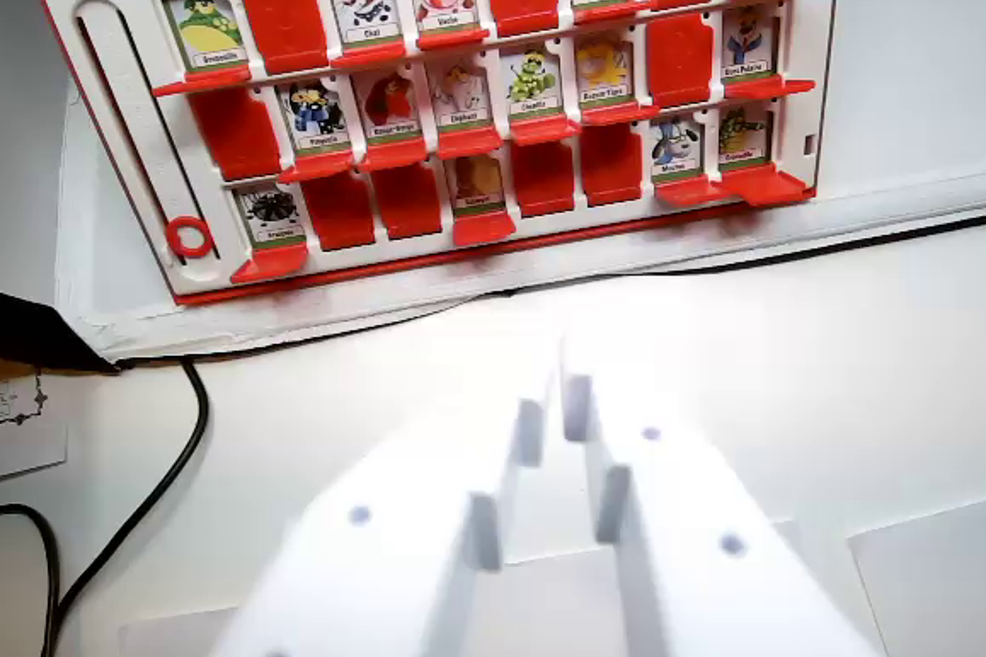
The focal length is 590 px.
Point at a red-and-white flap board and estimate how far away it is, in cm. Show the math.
Pixel: (116, 106)
Endpoints: (85, 102), (825, 102)
Apparent size = 825 - 85 = 740 px
Actual size ≈ 31.4 cm
Distance = focal length × actual size / apparent size = 590 × 31.4 / 740 = 25.0 cm
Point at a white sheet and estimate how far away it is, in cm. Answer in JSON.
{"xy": [959, 599], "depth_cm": 24.1}
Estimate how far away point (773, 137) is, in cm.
27.5
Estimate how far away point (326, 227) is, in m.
0.270
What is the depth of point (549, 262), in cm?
28.9
